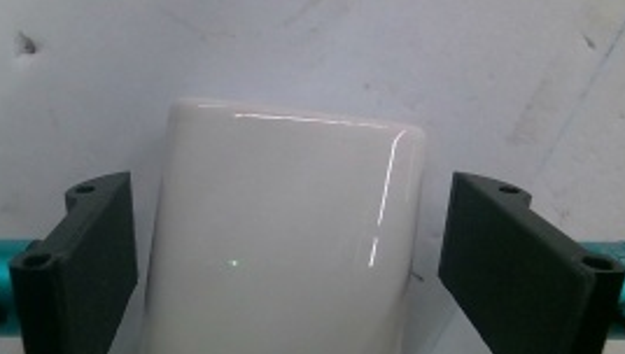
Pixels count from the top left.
From the lens, the surface at <586, 208> is about 12.1 centimeters away.
From the lens, the surface at <469, 59> is about 12.0 centimeters away.
From the lens, the surface at <1, 303> is about 6.8 centimeters away.
From the lens, the surface at <36, 175> is about 10.8 centimeters away.
